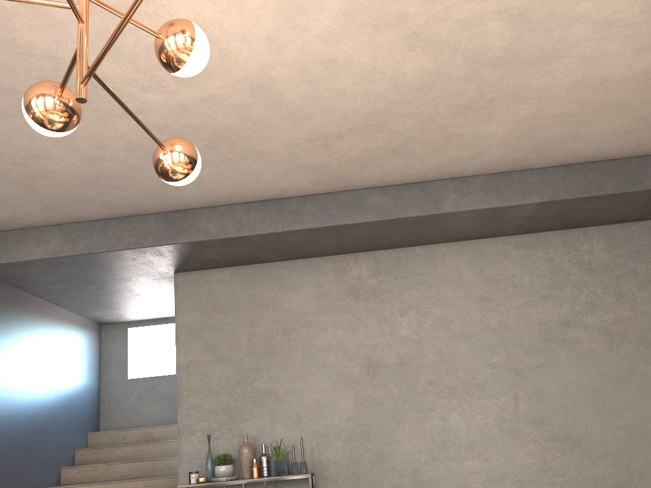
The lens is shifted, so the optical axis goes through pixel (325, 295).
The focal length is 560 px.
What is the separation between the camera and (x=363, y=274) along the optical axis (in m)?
5.25

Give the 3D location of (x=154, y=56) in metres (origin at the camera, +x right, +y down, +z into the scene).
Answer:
(-0.89, -1.25, 2.92)

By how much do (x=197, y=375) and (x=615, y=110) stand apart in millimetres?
3950

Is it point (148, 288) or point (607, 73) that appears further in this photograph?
point (148, 288)

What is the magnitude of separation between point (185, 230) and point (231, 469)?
6.64 feet

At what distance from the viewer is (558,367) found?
16.1ft

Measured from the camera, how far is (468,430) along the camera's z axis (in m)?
4.83

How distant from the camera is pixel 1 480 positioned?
4.86 metres

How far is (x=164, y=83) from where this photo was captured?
3.14 metres

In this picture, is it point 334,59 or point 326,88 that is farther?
point 326,88

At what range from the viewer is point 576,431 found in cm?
476

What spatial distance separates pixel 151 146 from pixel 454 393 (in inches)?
125

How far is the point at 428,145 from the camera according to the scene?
13.4 feet

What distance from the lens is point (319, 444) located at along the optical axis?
16.0 feet

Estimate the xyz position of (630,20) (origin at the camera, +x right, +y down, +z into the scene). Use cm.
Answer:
(163, -147, 299)

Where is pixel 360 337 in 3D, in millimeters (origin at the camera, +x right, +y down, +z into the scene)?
(315, 379, 5101)

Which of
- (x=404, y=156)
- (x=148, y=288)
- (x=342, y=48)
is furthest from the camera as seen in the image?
(x=148, y=288)

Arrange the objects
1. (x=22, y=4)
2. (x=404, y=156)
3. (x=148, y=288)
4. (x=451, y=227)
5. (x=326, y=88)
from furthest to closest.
(x=148, y=288) > (x=451, y=227) > (x=404, y=156) > (x=326, y=88) > (x=22, y=4)

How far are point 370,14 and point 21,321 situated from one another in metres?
4.41

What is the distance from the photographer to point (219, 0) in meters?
2.60

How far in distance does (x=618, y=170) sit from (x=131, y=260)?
13.7 ft

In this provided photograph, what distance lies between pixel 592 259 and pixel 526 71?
2398 mm

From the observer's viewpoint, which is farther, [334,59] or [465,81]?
[465,81]
